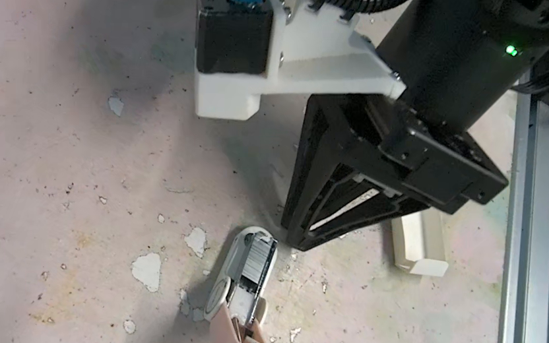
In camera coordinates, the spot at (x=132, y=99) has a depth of 10.8 inches.
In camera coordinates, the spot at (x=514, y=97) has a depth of 17.9 inches.
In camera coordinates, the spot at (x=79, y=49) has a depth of 10.6 inches.
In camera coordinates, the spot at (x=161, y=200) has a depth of 10.2 inches.
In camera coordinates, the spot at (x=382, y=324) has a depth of 11.9 inches.
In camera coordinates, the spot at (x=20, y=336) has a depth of 7.7 inches.
